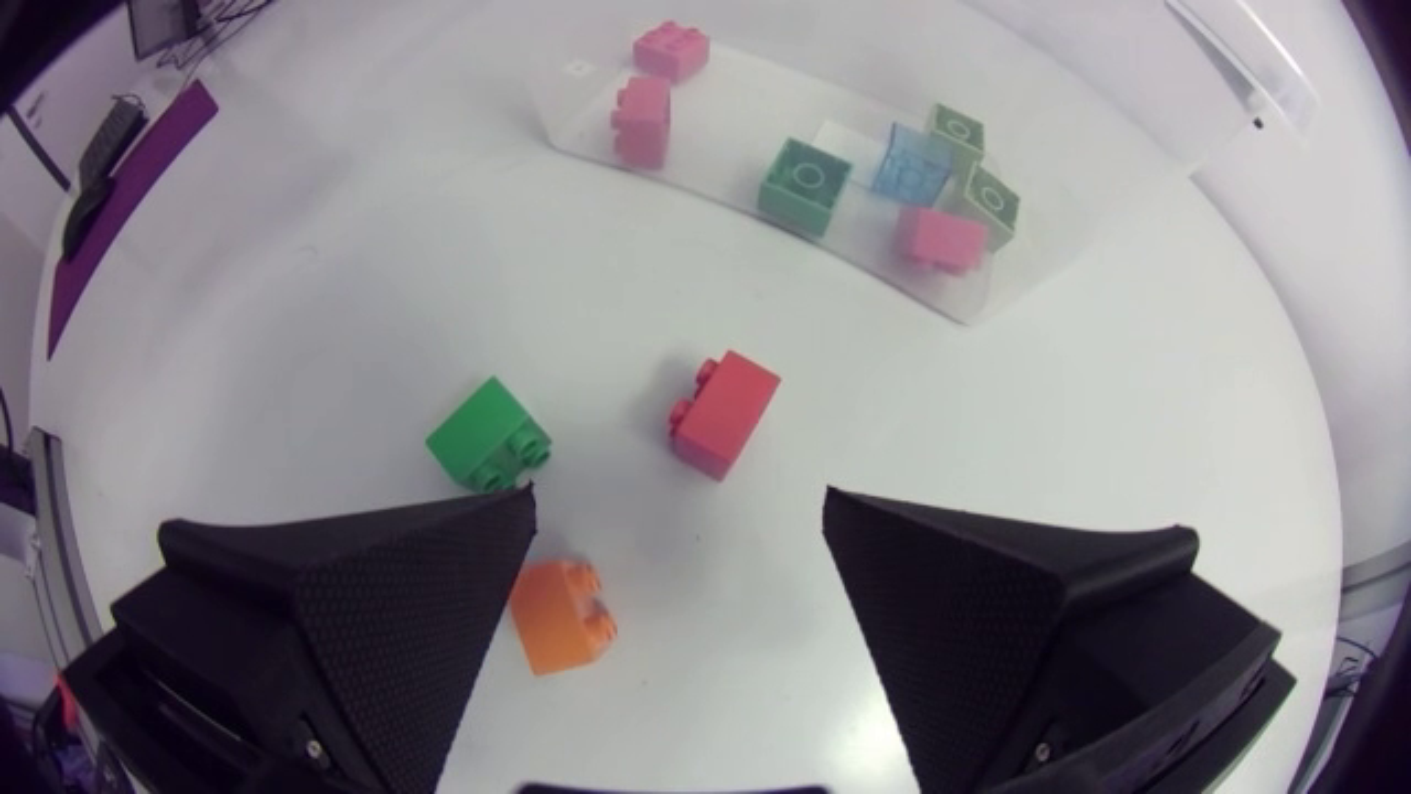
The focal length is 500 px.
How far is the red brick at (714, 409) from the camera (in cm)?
14.4
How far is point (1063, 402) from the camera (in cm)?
18.3
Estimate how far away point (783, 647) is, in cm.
14.8
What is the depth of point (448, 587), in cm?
6.7
